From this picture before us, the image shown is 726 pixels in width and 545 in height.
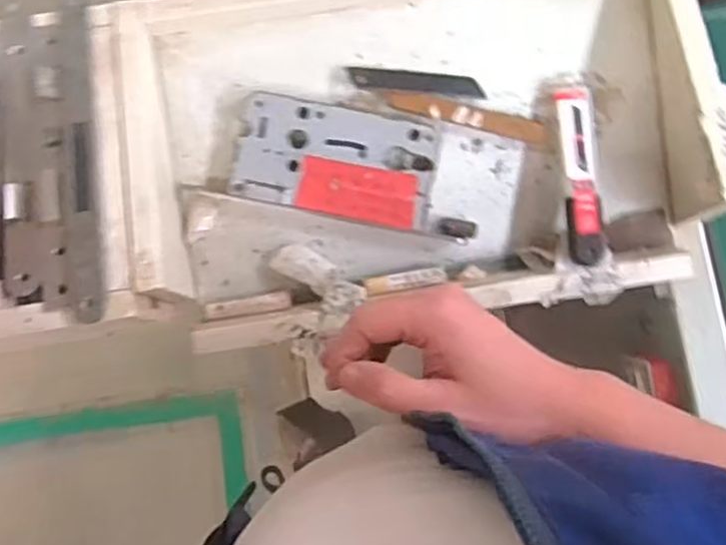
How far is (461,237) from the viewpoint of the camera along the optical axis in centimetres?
53.9

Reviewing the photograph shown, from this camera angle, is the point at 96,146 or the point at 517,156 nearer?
the point at 96,146

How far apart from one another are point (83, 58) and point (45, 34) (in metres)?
0.031

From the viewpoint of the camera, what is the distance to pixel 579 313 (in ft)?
5.355

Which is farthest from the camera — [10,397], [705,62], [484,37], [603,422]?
[10,397]

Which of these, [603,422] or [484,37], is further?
[484,37]

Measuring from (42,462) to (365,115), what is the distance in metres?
1.478

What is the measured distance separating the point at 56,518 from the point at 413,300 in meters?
1.552

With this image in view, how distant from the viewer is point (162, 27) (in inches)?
20.10

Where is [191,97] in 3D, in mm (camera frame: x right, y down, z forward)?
(-124, -129, 522)

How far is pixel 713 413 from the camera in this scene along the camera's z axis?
2.358ft

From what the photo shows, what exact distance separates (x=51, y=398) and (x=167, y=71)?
1372 millimetres

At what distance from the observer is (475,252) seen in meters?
0.549

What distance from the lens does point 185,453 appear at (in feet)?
5.898

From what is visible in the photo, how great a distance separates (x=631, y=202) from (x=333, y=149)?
0.226m

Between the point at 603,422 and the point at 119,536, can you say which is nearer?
the point at 603,422

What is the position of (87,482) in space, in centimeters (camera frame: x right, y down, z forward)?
(-61.4, 45.4, 173.4)

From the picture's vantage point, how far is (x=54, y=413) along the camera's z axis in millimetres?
1714

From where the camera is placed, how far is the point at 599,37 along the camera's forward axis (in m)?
0.517

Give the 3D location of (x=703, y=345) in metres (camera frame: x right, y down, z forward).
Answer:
(0.332, 0.066, 0.724)

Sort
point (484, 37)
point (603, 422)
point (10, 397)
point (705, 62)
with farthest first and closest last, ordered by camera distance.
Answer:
point (10, 397), point (484, 37), point (705, 62), point (603, 422)

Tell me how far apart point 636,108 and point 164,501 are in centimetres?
154.3

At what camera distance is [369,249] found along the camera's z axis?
550mm
